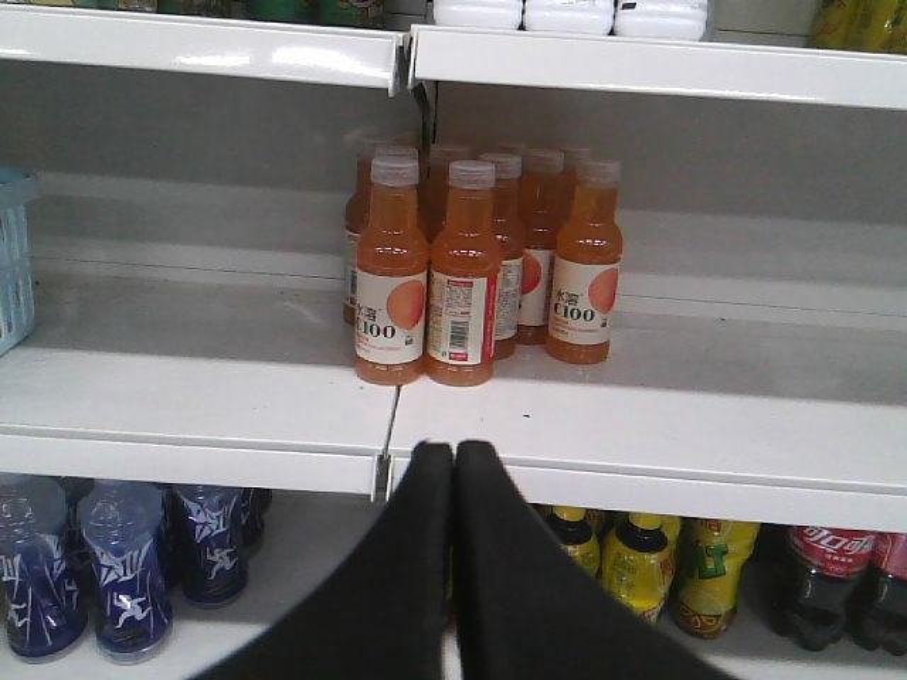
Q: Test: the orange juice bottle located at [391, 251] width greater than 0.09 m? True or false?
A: false
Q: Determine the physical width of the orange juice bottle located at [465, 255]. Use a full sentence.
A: The orange juice bottle located at [465, 255] measures 0.058 m across.
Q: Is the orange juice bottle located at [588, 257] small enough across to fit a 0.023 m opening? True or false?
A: false
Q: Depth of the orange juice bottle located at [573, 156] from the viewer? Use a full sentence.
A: The orange juice bottle located at [573, 156] appears at a camera distance of 0.708 m.
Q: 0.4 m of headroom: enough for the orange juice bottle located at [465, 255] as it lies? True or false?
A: true
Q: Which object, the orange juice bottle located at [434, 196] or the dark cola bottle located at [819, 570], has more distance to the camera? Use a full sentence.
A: When the orange juice bottle located at [434, 196] and the dark cola bottle located at [819, 570] are compared by camera distance, the farther is the dark cola bottle.
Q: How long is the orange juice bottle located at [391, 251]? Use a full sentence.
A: Measured end to end, the orange juice bottle located at [391, 251] is approximately 0.199 m.
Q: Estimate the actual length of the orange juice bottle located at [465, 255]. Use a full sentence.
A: From one end to the other, the orange juice bottle located at [465, 255] is roughly 0.197 m.
